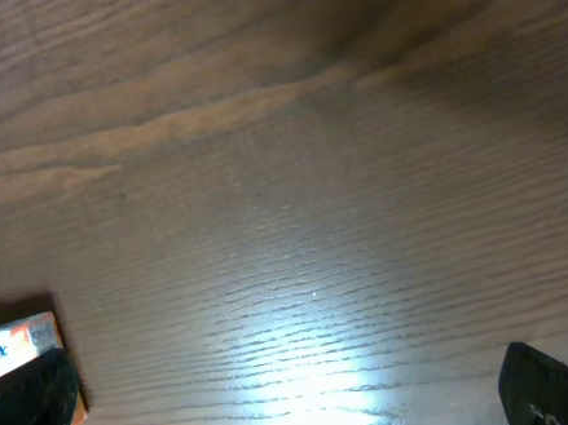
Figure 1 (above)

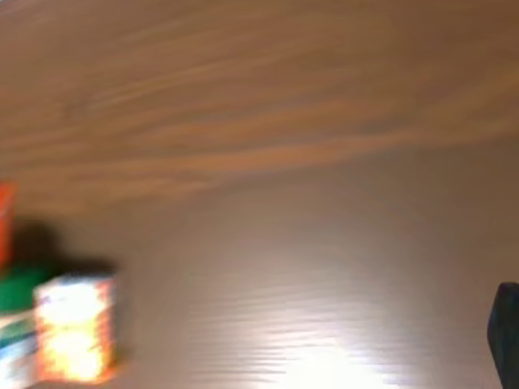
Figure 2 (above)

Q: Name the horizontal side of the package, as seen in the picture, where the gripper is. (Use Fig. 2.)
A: right
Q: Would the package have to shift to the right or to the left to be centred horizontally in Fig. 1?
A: right
